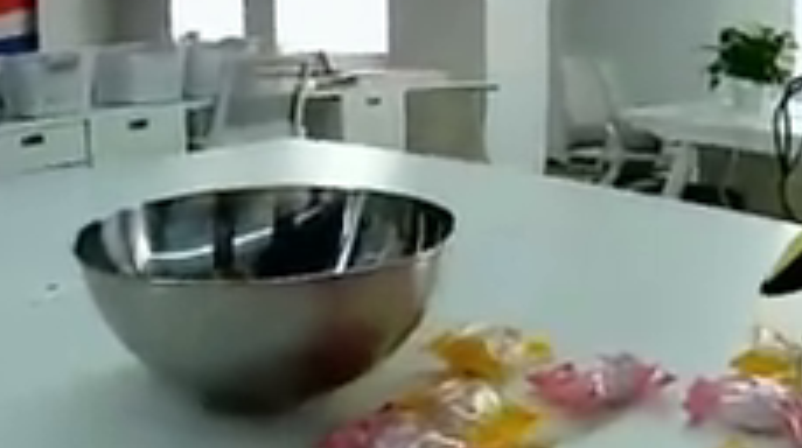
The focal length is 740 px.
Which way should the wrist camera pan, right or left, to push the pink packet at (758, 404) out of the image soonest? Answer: Left
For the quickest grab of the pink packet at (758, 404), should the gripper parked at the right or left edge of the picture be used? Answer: Right
